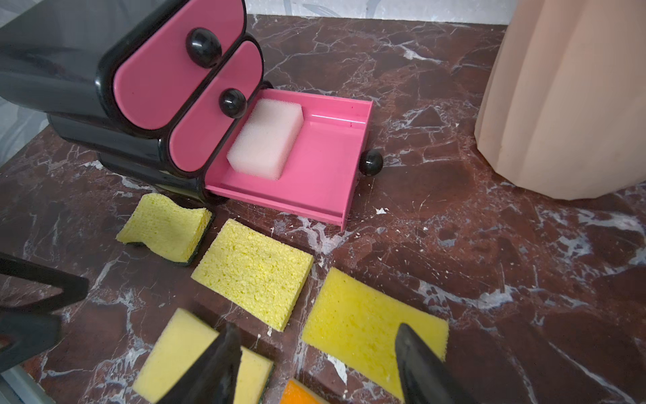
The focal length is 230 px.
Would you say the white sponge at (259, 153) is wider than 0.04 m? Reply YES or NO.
YES.
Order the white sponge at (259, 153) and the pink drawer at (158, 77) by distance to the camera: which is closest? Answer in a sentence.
Between the pink drawer at (158, 77) and the white sponge at (259, 153), the nearer to the camera turns out to be the pink drawer.
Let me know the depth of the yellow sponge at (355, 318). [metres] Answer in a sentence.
The yellow sponge at (355, 318) sits 0.211 m from the camera.
